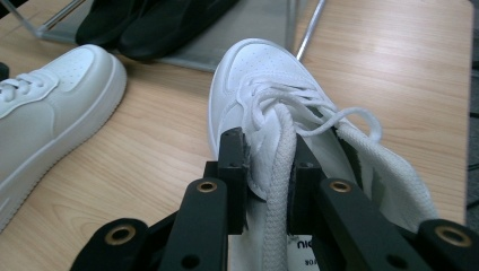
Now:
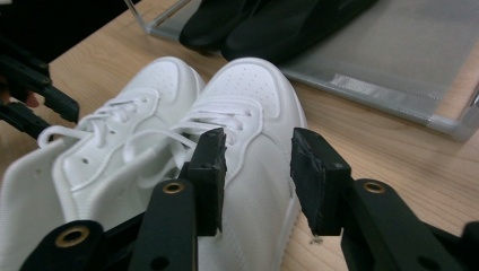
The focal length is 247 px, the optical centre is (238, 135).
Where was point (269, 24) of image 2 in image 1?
[155, 23]
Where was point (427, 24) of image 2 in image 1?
[269, 17]
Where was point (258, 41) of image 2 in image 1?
[147, 37]
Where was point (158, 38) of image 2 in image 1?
[52, 42]
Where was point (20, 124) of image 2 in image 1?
out of view
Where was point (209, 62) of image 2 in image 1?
hidden
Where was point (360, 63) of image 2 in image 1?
[228, 48]
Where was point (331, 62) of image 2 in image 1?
[208, 49]
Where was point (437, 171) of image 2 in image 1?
hidden
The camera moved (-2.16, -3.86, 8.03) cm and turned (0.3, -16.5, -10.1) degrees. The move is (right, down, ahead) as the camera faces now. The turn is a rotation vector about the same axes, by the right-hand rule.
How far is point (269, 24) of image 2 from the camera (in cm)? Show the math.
Same point in image 1: (155, 23)
Lens distortion: small
Without the rotation = (155, 23) rotated by (-0.3, 16.5, 10.1) degrees = (248, 23)
Shift in x = 248 − 269 = -21 px
Pixels from centre = 248 − 238 = 10 px
Depth = (focal length × move right − pixels from centre × move ahead) / shift = (247 × (-2.16) − 10 × 8.03) / (-21) = (-533.52 − 80.3) / (-21) = -613.82 / (-21) = 29.2 cm
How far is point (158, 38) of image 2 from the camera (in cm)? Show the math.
Same point in image 1: (52, 42)
Lens distortion: small
Without the rotation = (52, 42) rotated by (-0.3, 16.5, 10.1) degrees = (161, 35)
Shift in x = 161 − 158 = 3 px, too small to triangulate
Estimated depth ≈ 42.0 cm
